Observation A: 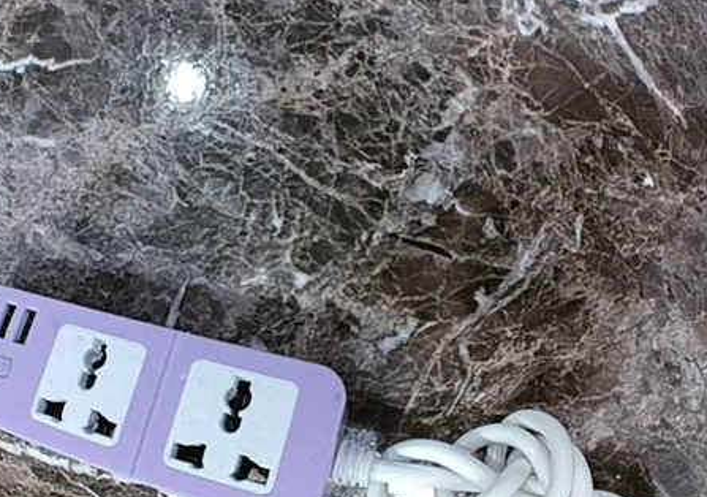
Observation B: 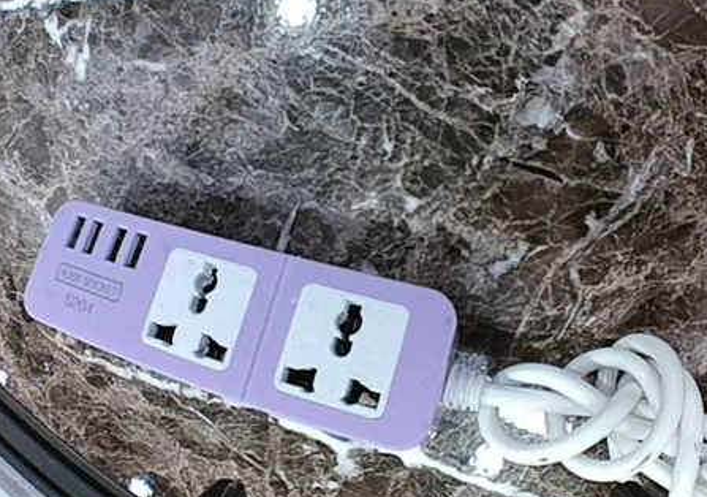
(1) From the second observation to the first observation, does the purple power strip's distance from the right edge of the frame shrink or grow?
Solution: Grow.
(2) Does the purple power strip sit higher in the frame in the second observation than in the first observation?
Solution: Yes.
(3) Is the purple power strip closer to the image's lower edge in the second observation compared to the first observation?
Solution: No.
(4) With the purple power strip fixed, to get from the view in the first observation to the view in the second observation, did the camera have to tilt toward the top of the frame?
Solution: No.
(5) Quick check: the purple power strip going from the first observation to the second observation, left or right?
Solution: Right.
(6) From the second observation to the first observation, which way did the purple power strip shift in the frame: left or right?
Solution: Left.
